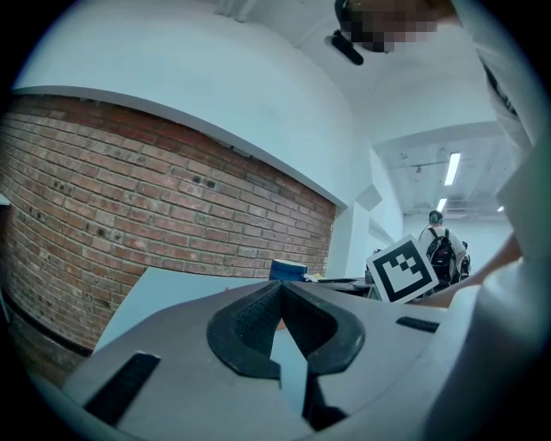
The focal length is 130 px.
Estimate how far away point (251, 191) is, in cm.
70.9
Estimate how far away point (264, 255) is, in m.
0.752
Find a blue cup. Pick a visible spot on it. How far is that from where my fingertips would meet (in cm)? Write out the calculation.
Where the fingertips would meet: at (286, 279), depth ≈ 11.0 cm
Blue cup: at (288, 270), depth ≈ 21.8 cm
Ahead = object depth − fingertip depth = 21.8 − 11.0 = 10.8 cm
Right of the fingertips ≈ 1.2 cm
Down from the fingertips ≈ 3.4 cm
Total distance = √(ahead² + right² + down²) = √(10.8² + 1.2² + 3.4²) = 11.4 cm
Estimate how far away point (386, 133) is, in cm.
95.3
